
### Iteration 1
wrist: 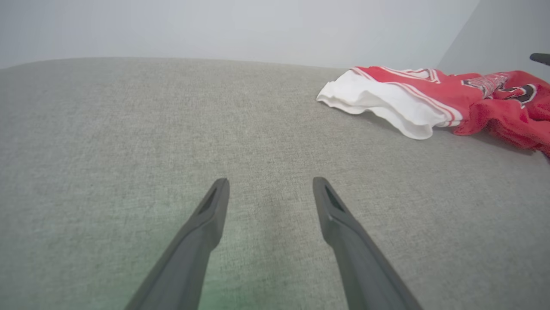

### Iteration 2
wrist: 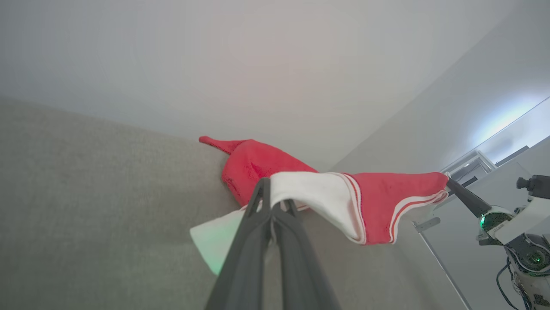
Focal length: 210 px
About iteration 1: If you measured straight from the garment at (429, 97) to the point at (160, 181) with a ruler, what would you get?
about 29.2 centimeters

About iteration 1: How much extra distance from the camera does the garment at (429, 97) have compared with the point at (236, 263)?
about 12.7 centimeters

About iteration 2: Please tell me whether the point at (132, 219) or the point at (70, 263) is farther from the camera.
the point at (132, 219)

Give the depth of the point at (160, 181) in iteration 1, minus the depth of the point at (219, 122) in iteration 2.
-30.1 centimeters

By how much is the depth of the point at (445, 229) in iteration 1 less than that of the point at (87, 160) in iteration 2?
5.9 centimeters

